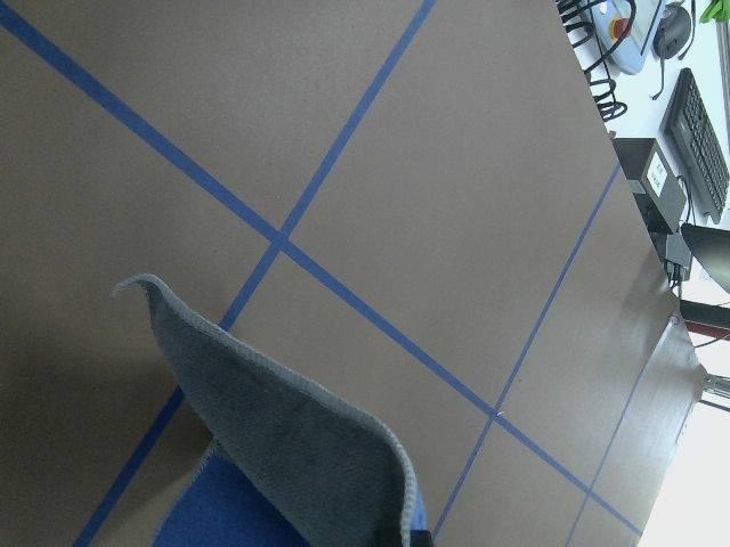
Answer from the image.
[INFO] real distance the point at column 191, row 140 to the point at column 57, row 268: 11.3 cm
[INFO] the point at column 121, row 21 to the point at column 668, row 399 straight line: 118.9 cm
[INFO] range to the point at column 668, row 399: 111.0 cm
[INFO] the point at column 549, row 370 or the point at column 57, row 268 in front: the point at column 57, row 268
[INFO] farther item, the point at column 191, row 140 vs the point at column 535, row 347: the point at column 535, row 347
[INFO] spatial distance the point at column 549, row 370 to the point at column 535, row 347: 6.3 cm
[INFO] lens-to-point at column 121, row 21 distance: 30.6 cm
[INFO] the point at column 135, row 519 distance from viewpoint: 37.1 cm
